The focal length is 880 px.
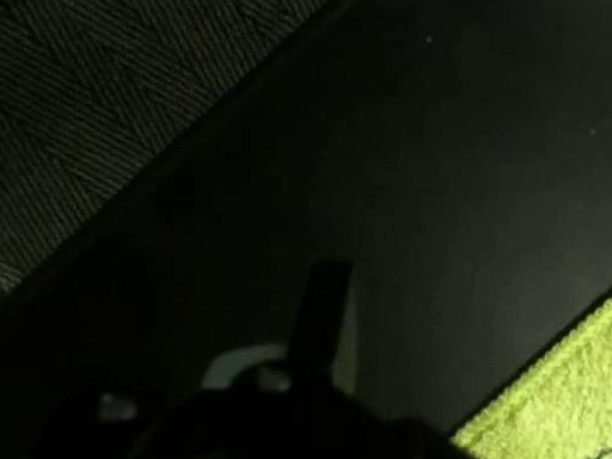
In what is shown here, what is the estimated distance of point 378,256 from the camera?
22.3 cm

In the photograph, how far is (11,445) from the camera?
234mm

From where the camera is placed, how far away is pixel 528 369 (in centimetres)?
23.6

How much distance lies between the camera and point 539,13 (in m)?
0.205

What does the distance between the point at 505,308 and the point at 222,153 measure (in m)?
0.084

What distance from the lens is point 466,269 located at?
22.5 centimetres

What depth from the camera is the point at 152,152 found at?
962 millimetres

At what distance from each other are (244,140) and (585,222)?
0.090 m

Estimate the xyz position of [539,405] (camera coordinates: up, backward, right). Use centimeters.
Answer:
(-4.8, -23.7, 6.4)

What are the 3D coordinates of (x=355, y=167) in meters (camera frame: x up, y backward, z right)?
(0.015, -0.215, 0.012)

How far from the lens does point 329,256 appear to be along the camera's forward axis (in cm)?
22.2

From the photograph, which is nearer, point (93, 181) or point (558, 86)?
point (558, 86)

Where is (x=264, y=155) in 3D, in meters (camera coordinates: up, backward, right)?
(0.018, -0.213, -0.009)

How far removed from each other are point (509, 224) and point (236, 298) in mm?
72

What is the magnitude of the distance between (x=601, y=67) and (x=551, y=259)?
0.052 metres

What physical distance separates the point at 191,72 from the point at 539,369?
2.473ft

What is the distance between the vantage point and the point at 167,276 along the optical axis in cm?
22.2

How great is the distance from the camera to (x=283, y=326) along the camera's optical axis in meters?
0.228

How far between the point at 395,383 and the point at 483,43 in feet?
0.303

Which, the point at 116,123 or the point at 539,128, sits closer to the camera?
the point at 539,128

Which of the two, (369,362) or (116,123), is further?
(116,123)
